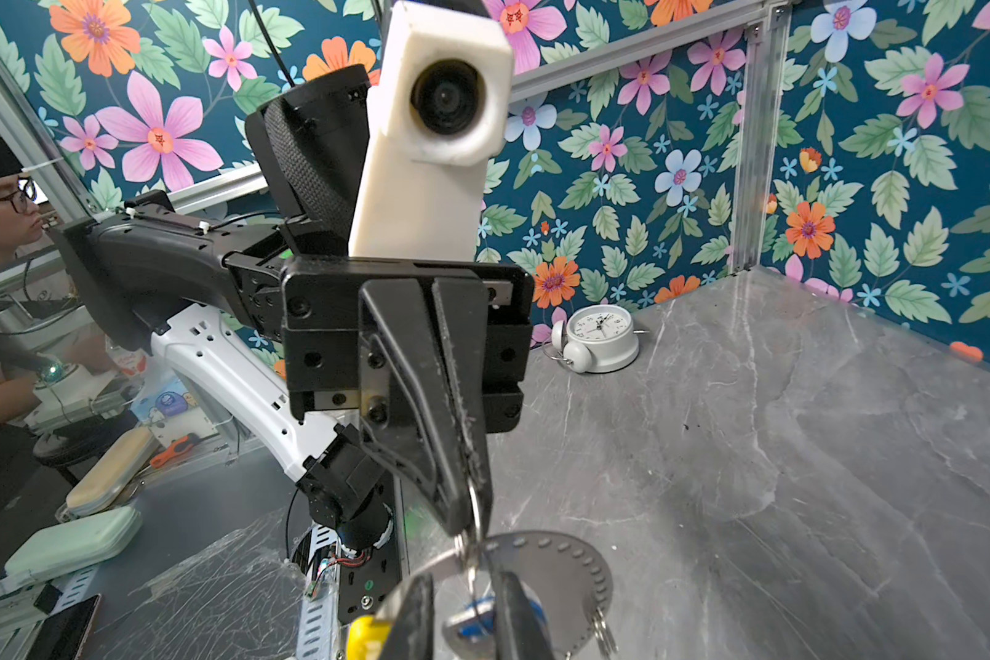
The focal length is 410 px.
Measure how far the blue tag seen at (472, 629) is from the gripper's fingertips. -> Around 0.021m.
